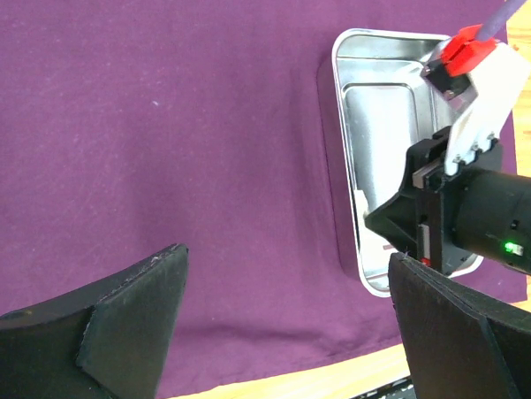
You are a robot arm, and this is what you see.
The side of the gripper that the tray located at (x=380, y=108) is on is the right.
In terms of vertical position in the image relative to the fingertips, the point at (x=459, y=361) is further down.
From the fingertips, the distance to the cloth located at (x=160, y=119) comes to 19cm.
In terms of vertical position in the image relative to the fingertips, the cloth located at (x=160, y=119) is further up.
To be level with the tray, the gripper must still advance 24cm.
